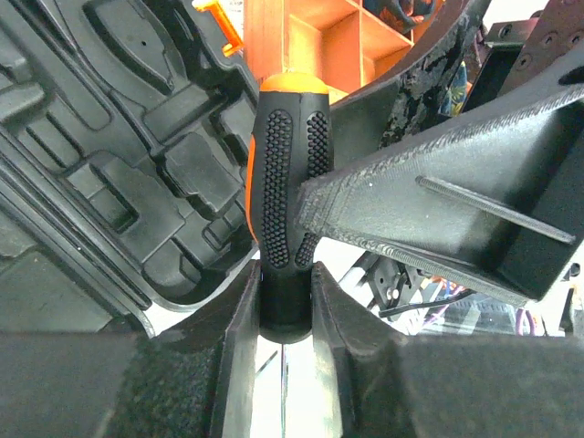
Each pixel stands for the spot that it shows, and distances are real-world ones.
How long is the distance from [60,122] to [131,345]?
7.75 inches

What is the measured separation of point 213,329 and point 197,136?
0.168 m

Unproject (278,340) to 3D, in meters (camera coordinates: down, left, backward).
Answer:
(0.042, 0.006, -0.128)

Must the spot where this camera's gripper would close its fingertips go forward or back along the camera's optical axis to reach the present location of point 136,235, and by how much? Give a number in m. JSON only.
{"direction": "forward", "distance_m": 0.043}

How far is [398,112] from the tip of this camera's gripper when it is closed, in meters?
0.084

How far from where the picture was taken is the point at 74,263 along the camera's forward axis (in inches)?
6.84

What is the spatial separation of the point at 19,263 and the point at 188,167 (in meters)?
0.098

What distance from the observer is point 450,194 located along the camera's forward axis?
0.098m

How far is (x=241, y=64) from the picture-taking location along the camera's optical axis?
236 mm

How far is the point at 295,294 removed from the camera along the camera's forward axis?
4.89 inches

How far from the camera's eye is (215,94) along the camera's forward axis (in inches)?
9.77

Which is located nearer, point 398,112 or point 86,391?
point 86,391

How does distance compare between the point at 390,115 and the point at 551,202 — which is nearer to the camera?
the point at 551,202

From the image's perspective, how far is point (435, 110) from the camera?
0.162m

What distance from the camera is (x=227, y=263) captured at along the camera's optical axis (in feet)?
0.768

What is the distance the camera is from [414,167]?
0.094 meters

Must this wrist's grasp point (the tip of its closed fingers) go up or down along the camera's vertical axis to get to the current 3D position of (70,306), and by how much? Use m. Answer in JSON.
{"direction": "down", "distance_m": 0.023}

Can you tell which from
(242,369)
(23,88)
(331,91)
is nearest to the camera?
(242,369)

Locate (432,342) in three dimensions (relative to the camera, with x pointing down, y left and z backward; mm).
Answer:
(11, -13, -33)

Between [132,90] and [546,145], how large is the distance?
20.9 centimetres

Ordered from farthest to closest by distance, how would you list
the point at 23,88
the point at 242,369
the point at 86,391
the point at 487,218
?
the point at 23,88
the point at 487,218
the point at 242,369
the point at 86,391

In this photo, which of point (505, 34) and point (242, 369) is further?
point (505, 34)

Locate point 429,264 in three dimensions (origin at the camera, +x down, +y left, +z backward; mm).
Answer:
(12, -40, -103)

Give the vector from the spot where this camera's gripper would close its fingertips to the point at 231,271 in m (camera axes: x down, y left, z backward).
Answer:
(0.012, 0.037, -0.079)

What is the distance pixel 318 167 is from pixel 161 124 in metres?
0.151

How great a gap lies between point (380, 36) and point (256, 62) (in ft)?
0.488

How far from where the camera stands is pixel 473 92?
167 mm
